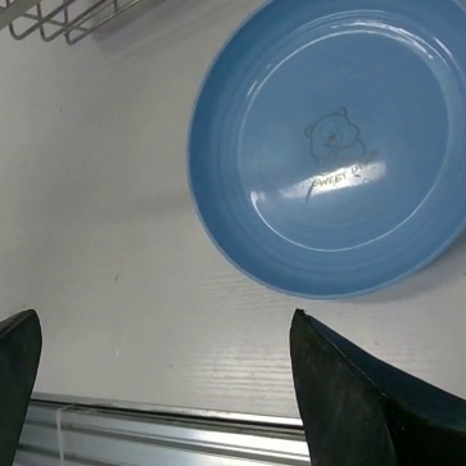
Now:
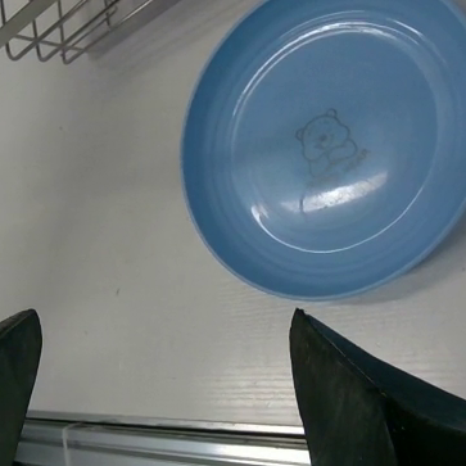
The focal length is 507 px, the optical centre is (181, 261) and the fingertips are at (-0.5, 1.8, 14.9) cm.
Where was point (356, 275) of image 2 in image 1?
[359, 275]
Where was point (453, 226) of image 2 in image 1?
[462, 232]
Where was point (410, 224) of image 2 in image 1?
[416, 227]
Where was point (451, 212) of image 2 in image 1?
[458, 218]
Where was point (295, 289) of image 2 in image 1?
[297, 286]
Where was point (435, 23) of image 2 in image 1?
[448, 24]
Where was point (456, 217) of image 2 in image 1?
[463, 224]
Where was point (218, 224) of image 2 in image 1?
[222, 217]
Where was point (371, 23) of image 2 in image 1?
[384, 24]
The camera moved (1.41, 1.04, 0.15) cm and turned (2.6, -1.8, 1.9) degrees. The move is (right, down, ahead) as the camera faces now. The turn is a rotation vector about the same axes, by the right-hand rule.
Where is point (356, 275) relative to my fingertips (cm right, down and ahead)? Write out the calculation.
In image 1: (359, 275)
Lens distortion: small
Corrected for the turn = (359, 275) rotated by (-2.6, 1.8, -1.9) degrees = (378, 292)
Shift in x = 378 - 356 = 22 px
Pixels from centre = 378 - 181 = 197 px
Depth = (focal length · move right - pixels from centre · move ahead) / shift = (507 · 1.41 - 197 · 0.15) / 22 = (714.87 - 29.55) / 22 = 685.32 / 22 = 31.2 cm
Right of the camera = (x - centre x) · depth / focal length = (356 - 181) · 31.2 / 507 = 10.8 cm
Down from the camera = (y - centre y) · depth / focal length = (275 - 261) · 31.2 / 507 = 0.9 cm
From the fingertips = (right, down, depth) - fingertips = (10.8, 0.9, 31.2) - (-0.5, 1.8, 14.9) = (11.3, -0.9, 16.3) cm
Would the fingertips close on that exact spot? no
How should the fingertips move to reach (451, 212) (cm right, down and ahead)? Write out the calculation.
In image 1: (458, 218)
Lens distortion: small
Corrected for the turn = (458, 218) rotated by (-2.6, 1.8, -1.9) degrees = (477, 231)
Shift in x = 477 - 451 = 26 px
Pixels from centre = 477 - 181 = 296 px
Depth = (focal length · move right - pixels from centre · move ahead) / shift = (507 · 1.41 - 296 · 0.15) / 26 = (714.87 - 44.4) / 26 = 670.47 / 26 = 25.8 cm
Right of the camera ≈ 13.9 cm
Down from the camera ≈ -2.5 cm
From the fingertips = (right, down, depth) - fingertips = (13.9, -2.5, 25.8) - (-0.5, 1.8, 14.9) = (14.4, -4.3, 10.9) cm
Would the fingertips close on that exact spot? no
